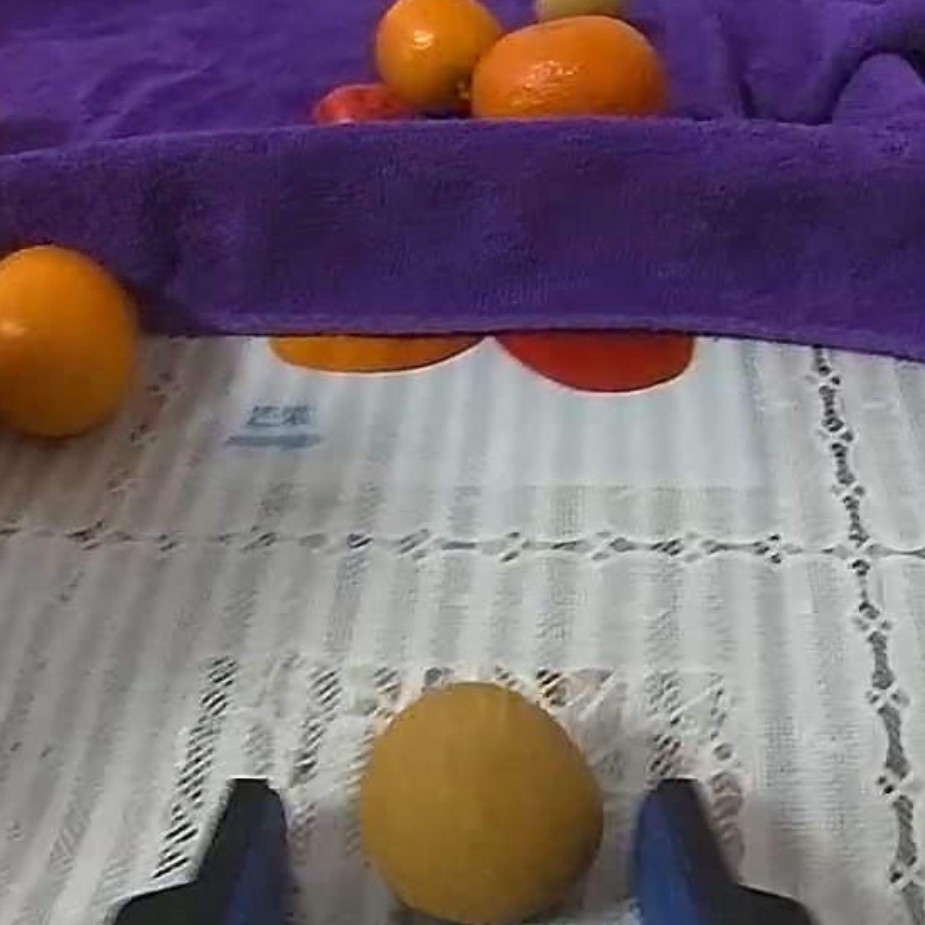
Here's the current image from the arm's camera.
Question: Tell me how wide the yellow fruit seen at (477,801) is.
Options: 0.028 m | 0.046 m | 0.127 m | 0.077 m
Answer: 0.028 m

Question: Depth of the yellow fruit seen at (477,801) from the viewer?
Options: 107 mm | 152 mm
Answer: 107 mm

